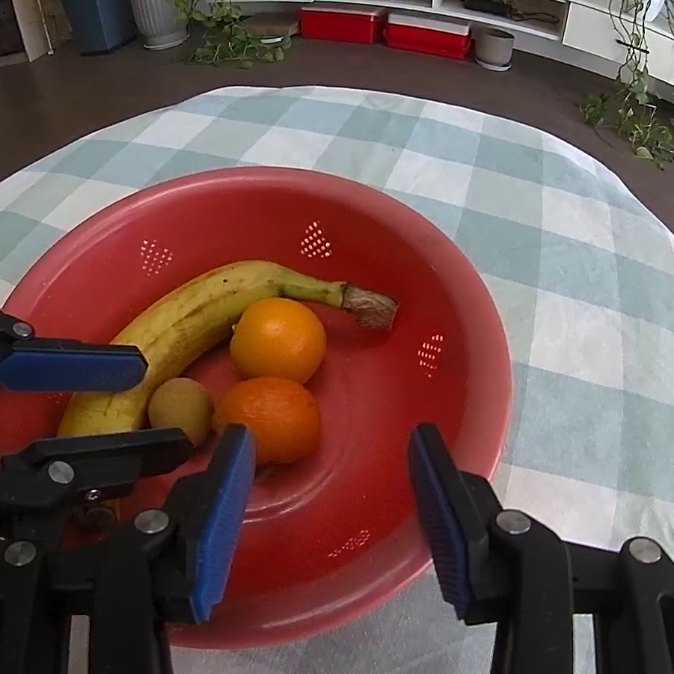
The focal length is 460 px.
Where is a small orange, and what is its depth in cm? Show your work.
Location: (280, 338)
Opposite edges: (233, 333), (325, 345)
Size in the image = sqrt((325 - 233)^2 + (345 - 333)^2) = 93 px
Physical size: about 3.7 cm
Distance from the camera = focal length * physical size / size in the image = 460 * 3.7 / 93 = 18.3 cm
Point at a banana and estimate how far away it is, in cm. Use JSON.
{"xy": [197, 315], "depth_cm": 19.2}
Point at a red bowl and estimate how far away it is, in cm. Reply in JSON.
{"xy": [329, 544], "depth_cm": 13.8}
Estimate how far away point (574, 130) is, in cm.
130.1
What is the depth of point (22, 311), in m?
0.16
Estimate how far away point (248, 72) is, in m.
1.55
